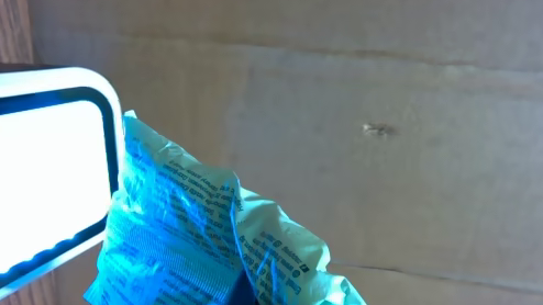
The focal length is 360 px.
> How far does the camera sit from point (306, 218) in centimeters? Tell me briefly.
Around 24.8 cm.
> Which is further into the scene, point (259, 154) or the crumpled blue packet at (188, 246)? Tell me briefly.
My answer is point (259, 154).
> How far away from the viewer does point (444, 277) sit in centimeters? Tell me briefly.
It's roughly 24.4 cm from the lens.
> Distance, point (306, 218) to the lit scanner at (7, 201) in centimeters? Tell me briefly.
Around 17.0 cm, point to point.
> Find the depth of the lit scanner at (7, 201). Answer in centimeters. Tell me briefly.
I'd estimate 13.4 cm.
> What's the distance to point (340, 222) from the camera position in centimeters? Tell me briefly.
Roughly 24.5 cm from the viewpoint.
